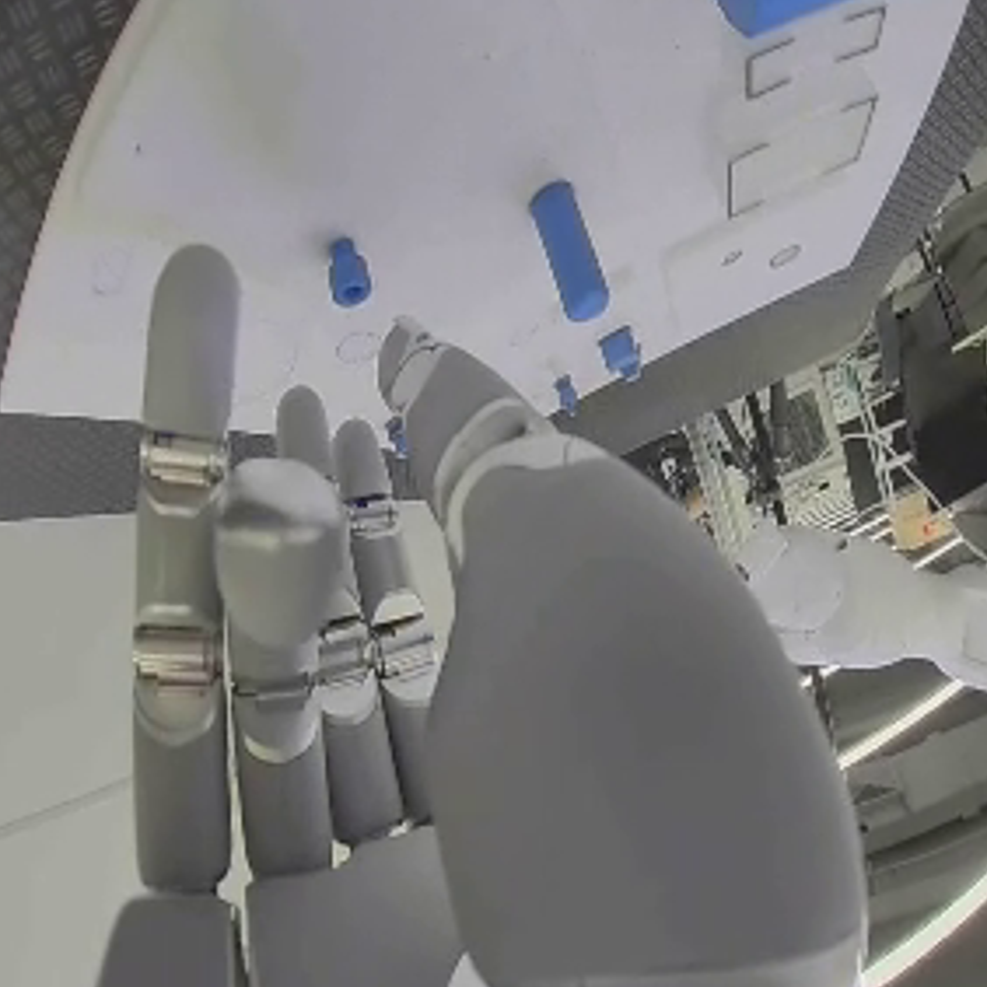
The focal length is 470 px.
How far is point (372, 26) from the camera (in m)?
0.086
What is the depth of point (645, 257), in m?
0.221
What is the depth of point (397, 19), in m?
0.086
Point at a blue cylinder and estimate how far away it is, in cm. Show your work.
Location: (572, 253)
Edges: (548, 188), (592, 317)
Size in the image = √((592 - 548)² + (317 - 188)²) = 136 px
Real size ≈ 4.3 cm
Distance = focal length × real size / size in the image = 470 × 4.3 / 136 = 14.9 cm
